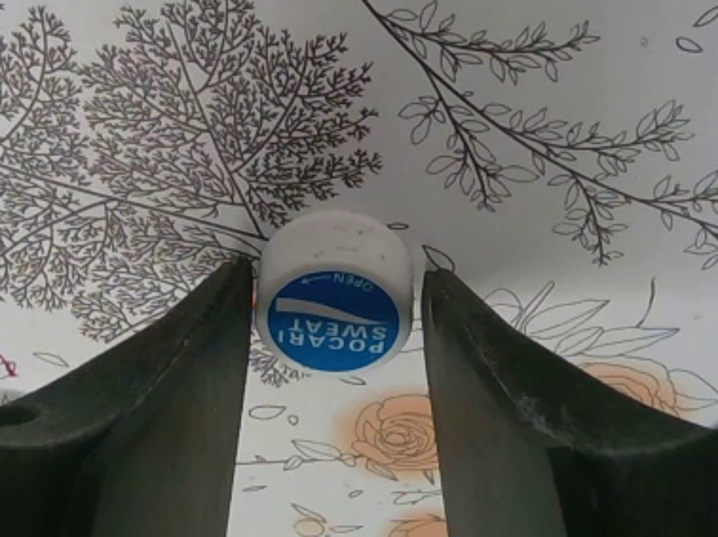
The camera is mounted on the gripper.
A gripper closing on the white bottle cap located at (333,300) needs an opening of about 3 centimetres.
From the viewpoint of this photo, the white bottle cap located at (333,300) is 13 centimetres away.
